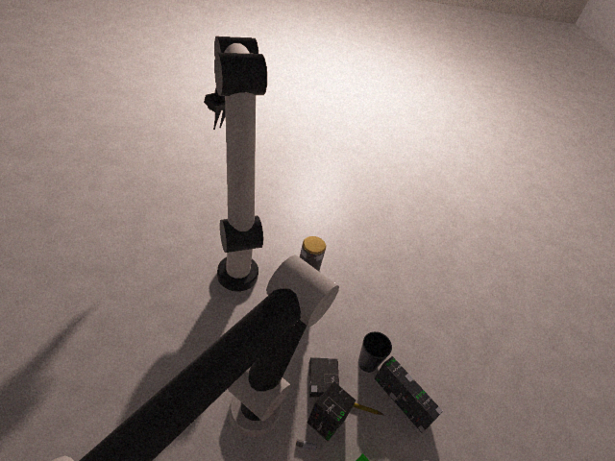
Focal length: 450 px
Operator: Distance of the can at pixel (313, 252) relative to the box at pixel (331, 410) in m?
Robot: 0.40 metres
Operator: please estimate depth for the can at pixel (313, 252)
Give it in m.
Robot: 1.23 metres
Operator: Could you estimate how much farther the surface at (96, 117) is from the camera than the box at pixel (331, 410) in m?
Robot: 0.79 metres
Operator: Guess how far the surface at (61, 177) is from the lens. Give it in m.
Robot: 1.58 metres
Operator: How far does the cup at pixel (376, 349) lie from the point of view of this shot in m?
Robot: 1.27 metres
